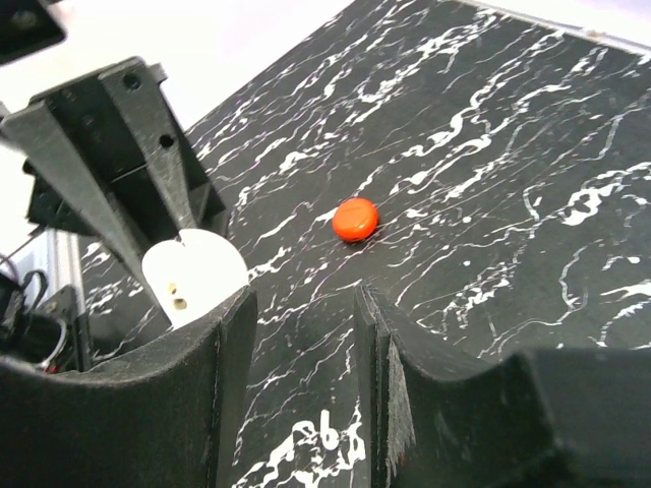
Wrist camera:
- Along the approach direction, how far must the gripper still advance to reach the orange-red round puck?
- 0.207m
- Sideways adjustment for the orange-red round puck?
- right by 0.043m
